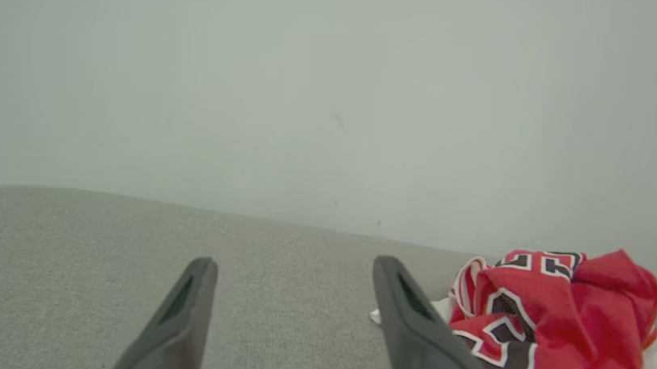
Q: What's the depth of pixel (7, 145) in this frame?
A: roughly 59.0 cm
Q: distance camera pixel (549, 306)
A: roughly 19.2 cm
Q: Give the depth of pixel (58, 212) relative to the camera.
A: roughly 34.2 cm
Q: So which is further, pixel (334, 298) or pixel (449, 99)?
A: pixel (449, 99)
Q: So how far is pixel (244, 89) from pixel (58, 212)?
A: roughly 35.0 cm
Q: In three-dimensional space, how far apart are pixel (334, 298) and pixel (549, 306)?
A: roughly 15.8 cm
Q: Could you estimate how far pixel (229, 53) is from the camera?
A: roughly 59.9 cm
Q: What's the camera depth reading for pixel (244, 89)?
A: roughly 62.3 cm
